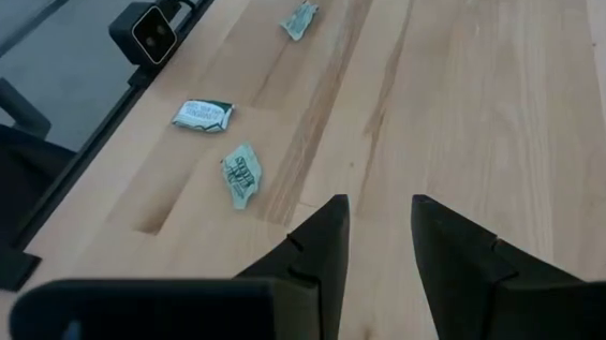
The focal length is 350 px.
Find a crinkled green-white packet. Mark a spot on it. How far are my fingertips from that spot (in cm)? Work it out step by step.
Where the fingertips would meet: at (378, 208), depth ≈ 10.9 cm
Crinkled green-white packet: at (204, 115), depth ≈ 30.8 cm
Forward = object depth - fingertip depth = 30.8 - 10.9 = 19.9 cm
Right of the fingertips ≈ -13.5 cm
Down from the fingertips ≈ -4.8 cm
Total distance = sqrt(forward^2 + right^2 + down^2) = sqrt(19.9^2 + (-13.5)^2 + (-4.8)^2) = 24.5 cm
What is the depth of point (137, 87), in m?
0.336
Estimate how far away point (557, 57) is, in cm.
34.3
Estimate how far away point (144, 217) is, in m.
0.266
